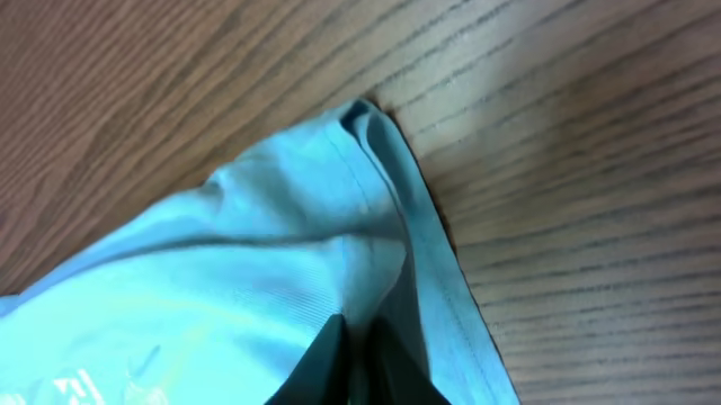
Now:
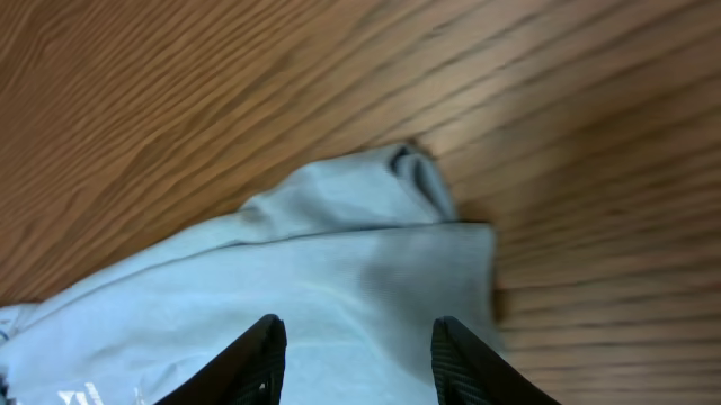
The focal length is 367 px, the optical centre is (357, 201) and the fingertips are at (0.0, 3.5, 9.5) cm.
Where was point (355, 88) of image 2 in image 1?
[306, 44]
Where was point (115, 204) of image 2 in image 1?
[82, 186]
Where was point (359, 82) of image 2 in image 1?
[310, 37]
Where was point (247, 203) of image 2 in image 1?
[210, 177]
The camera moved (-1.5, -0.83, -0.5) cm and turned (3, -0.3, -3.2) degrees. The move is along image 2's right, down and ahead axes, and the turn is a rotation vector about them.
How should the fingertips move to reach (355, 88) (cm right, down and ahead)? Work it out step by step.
Same point in image 1: (306, 44)
Lens distortion: small
Corrected for the turn = (306, 44) rotated by (-3, 0.3, 3.2) degrees = (317, 64)
Parallax in x = 317 − 355 = -38 px
Pixels from centre = 317 − 357 = -40 px
Depth = (focal length × move right − pixels from centre × move ahead) / parallax = (367 × (-1.5) − (-40) × (-0.5)) / (-38) = (-550.5 − 20) / (-38) = -570.5 / (-38) = 15.0 cm
Right of the camera = (x − centre x) × depth / focal length = (355 − 357) × 15.0 / 367 = -0.1 cm
Down from the camera = (y − centre y) × depth / focal length = (88 − 201) × 15.0 / 367 = -4.6 cm
From the fingertips = (right, down, depth) − fingertips = (-0.1, -4.6, 15.0) − (0.0, 3.5, 9.5) = (-0.1, -8.1, 5.5) cm
Between the fingers? no
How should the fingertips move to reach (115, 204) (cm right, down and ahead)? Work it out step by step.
Same point in image 1: (82, 186)
Lens distortion: small
Corrected for the turn = (82, 186) rotated by (-3, 0.3, 3.2) degrees = (86, 190)
Parallax in x = 86 − 115 = -29 px
Pixels from centre = 86 − 357 = -271 px
Depth = (focal length × move right − pixels from centre × move ahead) / parallax = (367 × (-1.5) − (-271) × (-0.5)) / (-29) = (-550.5 − 135.5) / (-29) = -686 / (-29) = 23.7 cm
Right of the camera ≈ -15.8 cm
Down from the camera ≈ 0.2 cm
From the fingertips = (right, down, depth) − fingertips = (-15.8, 0.2, 23.7) − (0.0, 3.5, 9.5) = (-15.8, -3.3, 14.2) cm
Between the fingers? no
